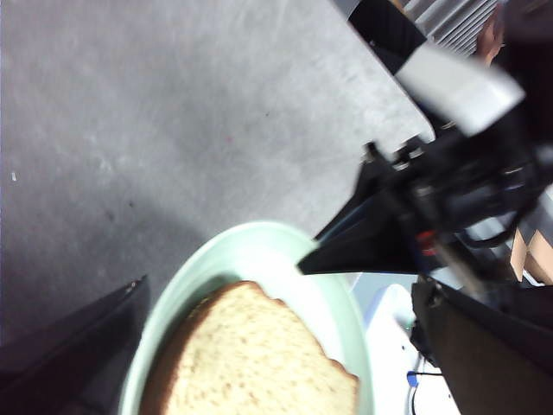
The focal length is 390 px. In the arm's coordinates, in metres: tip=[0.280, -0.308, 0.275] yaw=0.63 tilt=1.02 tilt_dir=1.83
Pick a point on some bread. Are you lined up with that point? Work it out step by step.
Bread: pixel (243, 356)
Where the gripper would land, going straight down: (223, 324)
Gap right in the picture ~ 0.009 m
Gap up in the picture ~ -0.013 m
Picture right, in the arm's axes = (cos(yaw), sin(yaw)) = (cos(0.63), sin(0.63)) = (0.808, 0.589)
Picture up, in the arm's axes = (-sin(yaw), cos(yaw)) = (-0.589, 0.808)
Move = gap right * picture right + gap up * picture up = 0.009 * (0.808, 0.589) + (-0.013) * (-0.589, 0.808) = (0.015, -0.005) m
New position = tip + move = (0.280, -0.308) + (0.015, -0.005) = (0.295, -0.313) m
Length of the move = sqrt(0.015**2 + (-0.005)**2) = 0.016 m
Lined up (within 0.02 m)? 0.016 < 0.02, so yes
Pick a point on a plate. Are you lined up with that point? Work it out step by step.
Plate: pixel (262, 252)
Where the gripper would land, going straight down: (223, 324)
Gap right in the picture ~ 0.031 m
Gap up in the picture ~ 0.051 m
Picture right, in the arm's axes = (cos(yaw), sin(yaw)) = (cos(0.63), sin(0.63)) = (0.808, 0.589)
Picture up, in the arm's axes = (-sin(yaw), cos(yaw)) = (-0.589, 0.808)
Move = gap right * picture right + gap up * picture up = 0.031 * (0.808, 0.589) + 0.051 * (-0.589, 0.808) = (-0.005, 0.059) m
New position = tip + move = (0.280, -0.308) + (-0.005, 0.059) = (0.275, -0.249) m
Length of the move = sqrt((-0.005)**2 + 0.059**2) = 0.059 m
Lined up (within 0.02 m)? 0.059 >= 0.02, so no
